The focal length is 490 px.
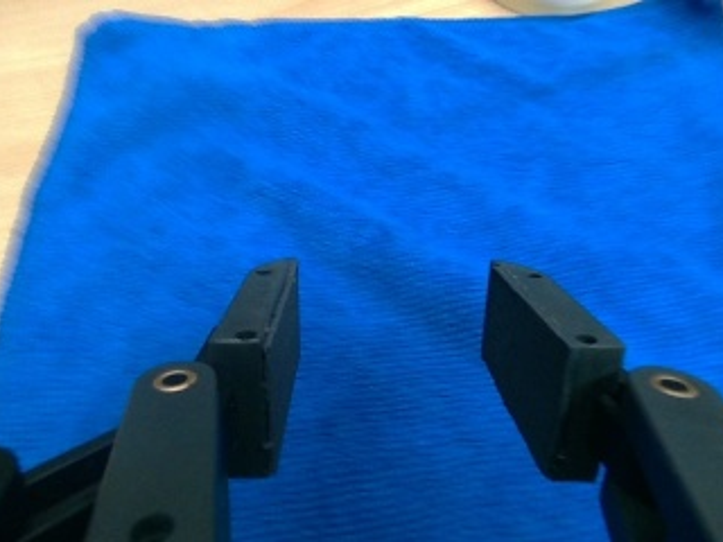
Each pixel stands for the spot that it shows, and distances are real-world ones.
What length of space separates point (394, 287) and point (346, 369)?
0.03 m

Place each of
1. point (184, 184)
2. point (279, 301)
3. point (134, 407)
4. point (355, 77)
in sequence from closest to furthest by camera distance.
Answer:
point (134, 407), point (279, 301), point (184, 184), point (355, 77)

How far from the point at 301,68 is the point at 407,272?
125mm

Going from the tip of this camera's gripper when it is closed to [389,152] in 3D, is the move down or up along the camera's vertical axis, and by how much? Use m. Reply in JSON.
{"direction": "up", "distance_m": 0.055}

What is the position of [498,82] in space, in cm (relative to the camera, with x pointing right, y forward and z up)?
(6.0, 21.9, 8.4)

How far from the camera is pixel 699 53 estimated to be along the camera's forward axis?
229 millimetres

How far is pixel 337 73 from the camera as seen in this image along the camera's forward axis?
0.746 feet

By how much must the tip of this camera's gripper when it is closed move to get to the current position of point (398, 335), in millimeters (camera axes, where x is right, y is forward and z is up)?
(6, 40, -13)

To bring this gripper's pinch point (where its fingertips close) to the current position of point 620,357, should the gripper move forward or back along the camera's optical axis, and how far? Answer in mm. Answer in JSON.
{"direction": "back", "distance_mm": 41}

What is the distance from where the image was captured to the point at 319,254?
0.555 ft

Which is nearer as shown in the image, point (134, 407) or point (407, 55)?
point (134, 407)

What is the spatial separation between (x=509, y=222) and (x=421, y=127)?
6.0 cm

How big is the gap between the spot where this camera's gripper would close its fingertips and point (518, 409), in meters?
0.04

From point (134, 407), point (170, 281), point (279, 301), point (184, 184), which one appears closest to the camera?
point (134, 407)

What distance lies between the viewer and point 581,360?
72 mm

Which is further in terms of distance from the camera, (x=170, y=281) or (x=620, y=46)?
(x=620, y=46)

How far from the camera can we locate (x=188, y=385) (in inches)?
2.67

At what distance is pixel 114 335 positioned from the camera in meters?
0.15

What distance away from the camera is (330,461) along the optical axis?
0.13m

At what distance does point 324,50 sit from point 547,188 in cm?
12.6

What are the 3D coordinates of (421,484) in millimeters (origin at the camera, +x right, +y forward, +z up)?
(16, 130, -57)

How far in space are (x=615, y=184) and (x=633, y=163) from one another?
0.048 feet

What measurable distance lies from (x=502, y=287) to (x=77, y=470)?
0.08 m

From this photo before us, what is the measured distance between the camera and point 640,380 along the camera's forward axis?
69 mm

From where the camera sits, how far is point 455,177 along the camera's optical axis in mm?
189

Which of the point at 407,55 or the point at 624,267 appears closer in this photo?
the point at 624,267

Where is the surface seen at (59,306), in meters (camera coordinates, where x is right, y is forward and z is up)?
(-0.100, 0.159, -0.012)
